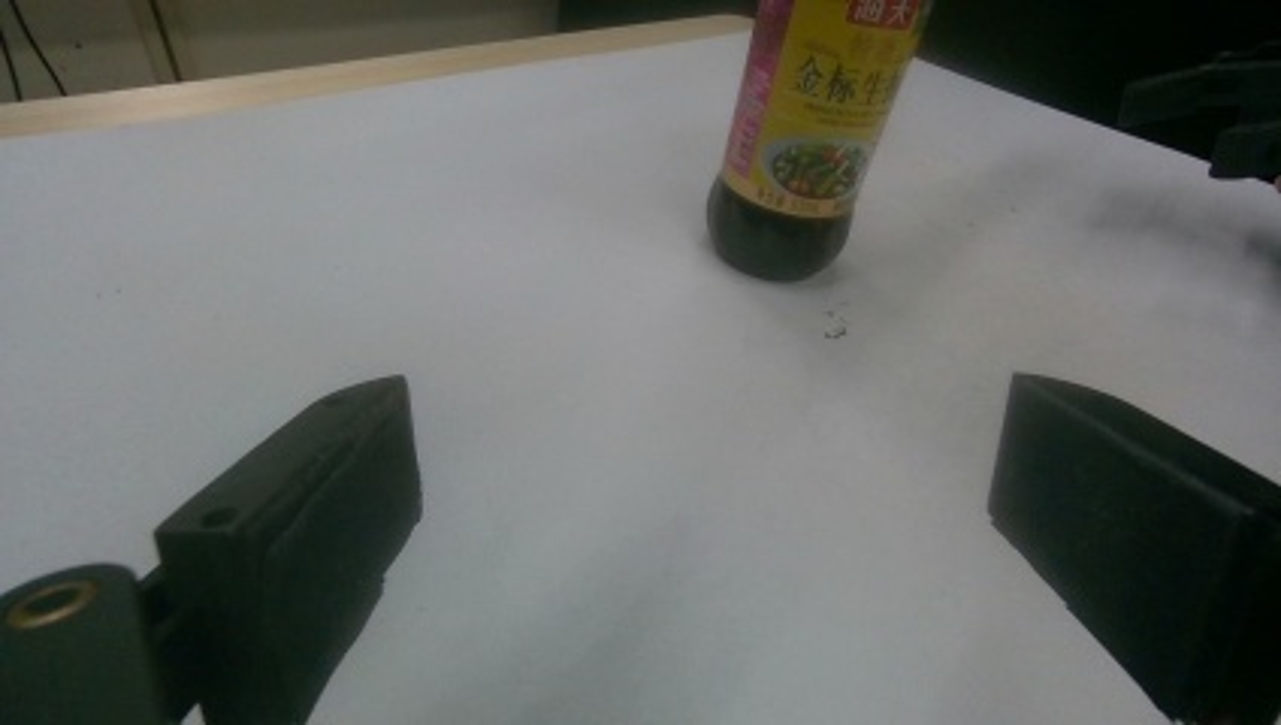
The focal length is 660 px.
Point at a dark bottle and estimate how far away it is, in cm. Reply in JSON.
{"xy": [835, 46], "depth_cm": 22.6}
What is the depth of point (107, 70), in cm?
114.5
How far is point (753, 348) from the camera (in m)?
0.262
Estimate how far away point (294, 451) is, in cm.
7.2
